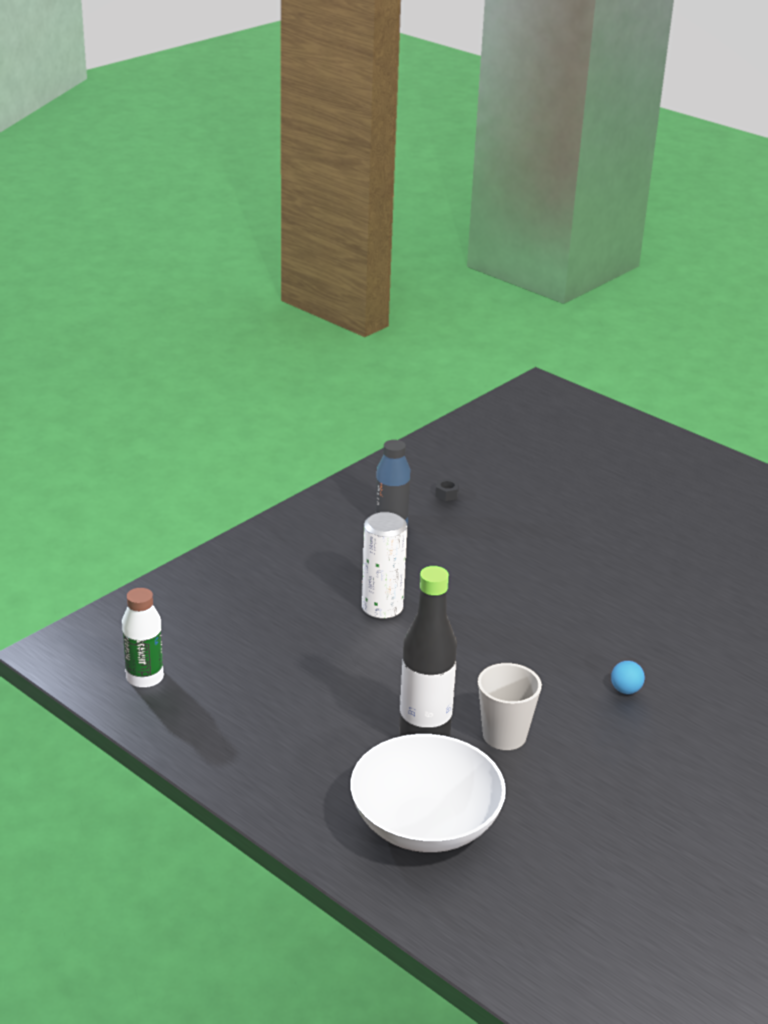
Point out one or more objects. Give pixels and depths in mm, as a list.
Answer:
- cup (507, 704): 1755 mm
- can (384, 565): 1961 mm

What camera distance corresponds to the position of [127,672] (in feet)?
6.164

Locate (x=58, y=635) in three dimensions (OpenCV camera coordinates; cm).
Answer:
(-40.9, 15.5, 195.8)

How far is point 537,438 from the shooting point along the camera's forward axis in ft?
7.930

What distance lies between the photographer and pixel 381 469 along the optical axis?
213.9 cm

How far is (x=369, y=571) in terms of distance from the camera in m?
1.975

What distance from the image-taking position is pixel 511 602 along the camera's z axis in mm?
2050

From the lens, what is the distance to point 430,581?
66.27 inches

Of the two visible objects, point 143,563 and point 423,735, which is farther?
point 143,563

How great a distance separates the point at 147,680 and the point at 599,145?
331.4 cm

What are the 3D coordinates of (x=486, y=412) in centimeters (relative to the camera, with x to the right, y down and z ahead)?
(16.3, -15.8, 248.2)

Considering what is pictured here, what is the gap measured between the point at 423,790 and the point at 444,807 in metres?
0.034

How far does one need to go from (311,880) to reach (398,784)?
0.164m

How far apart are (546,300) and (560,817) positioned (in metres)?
3.447

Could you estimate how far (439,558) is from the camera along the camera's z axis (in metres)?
2.131

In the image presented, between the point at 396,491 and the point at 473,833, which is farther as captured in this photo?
the point at 396,491

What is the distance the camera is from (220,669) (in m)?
1.912

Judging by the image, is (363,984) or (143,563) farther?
(143,563)
